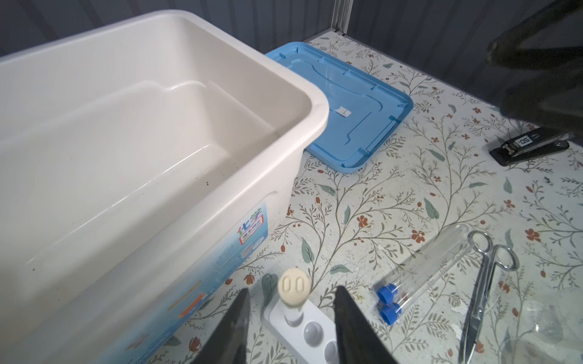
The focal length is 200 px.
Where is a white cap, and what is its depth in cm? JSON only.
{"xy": [294, 281], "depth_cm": 9.5}
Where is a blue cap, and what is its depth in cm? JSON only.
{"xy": [387, 291], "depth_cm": 23.2}
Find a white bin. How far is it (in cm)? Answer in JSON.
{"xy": [158, 128], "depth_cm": 27.6}
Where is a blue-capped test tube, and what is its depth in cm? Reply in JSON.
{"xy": [407, 283], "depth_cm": 24.5}
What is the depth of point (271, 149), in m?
0.125
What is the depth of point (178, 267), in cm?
12.4
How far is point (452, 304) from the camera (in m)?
0.238
